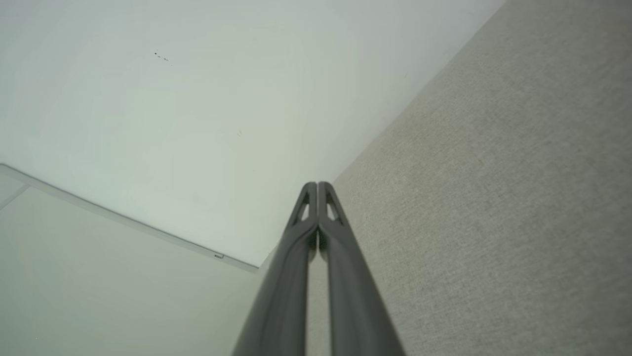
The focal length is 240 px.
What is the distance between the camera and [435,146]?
0.289 meters

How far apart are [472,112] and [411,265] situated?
6.98 inches

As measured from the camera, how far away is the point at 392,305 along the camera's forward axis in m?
0.233

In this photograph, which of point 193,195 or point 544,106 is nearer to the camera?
point 544,106

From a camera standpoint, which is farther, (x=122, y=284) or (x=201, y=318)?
(x=201, y=318)

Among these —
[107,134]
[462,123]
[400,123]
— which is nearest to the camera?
[462,123]

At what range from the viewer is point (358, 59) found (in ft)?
1.834

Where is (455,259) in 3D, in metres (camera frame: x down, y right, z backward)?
(0.070, 0.117, -0.199)

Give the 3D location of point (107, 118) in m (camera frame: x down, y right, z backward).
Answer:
(-0.174, -0.632, -0.721)

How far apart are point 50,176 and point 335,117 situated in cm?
98.3

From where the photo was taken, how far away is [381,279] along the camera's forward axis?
0.260 m

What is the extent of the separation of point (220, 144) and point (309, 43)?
1.291 ft

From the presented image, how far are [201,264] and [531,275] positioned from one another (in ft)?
3.876

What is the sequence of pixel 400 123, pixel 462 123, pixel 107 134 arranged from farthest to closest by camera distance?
pixel 107 134, pixel 400 123, pixel 462 123

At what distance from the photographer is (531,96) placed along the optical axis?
207 mm

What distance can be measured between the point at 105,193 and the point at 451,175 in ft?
3.620

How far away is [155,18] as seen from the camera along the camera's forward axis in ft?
1.792

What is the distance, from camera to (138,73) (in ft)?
2.066

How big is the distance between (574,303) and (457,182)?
124 mm

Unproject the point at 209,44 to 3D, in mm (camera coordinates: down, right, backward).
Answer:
(-314, -251, -572)

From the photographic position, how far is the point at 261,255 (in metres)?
1.074

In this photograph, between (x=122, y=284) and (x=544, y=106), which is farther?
(x=122, y=284)

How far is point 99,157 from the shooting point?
776mm
